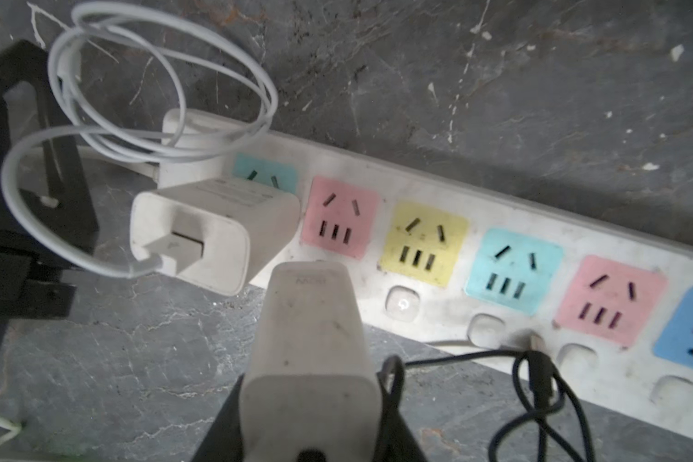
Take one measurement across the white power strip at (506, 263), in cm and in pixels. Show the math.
Actual size ≈ 7.2 cm
Edge pixels: (480, 350), (526, 200)
Apparent size = √((526 - 480)² + (350 - 200)²) = 157 px
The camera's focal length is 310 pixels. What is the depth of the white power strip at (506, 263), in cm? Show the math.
Depth = focal length · actual size / apparent size = 310 · 7.2 / 157 = 14.2 cm
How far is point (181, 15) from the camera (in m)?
0.177
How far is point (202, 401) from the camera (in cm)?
23.7
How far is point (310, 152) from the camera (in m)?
0.149
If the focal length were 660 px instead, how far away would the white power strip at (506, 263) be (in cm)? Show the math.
Depth = focal length · actual size / apparent size = 660 · 7.2 / 157 = 30.3 cm
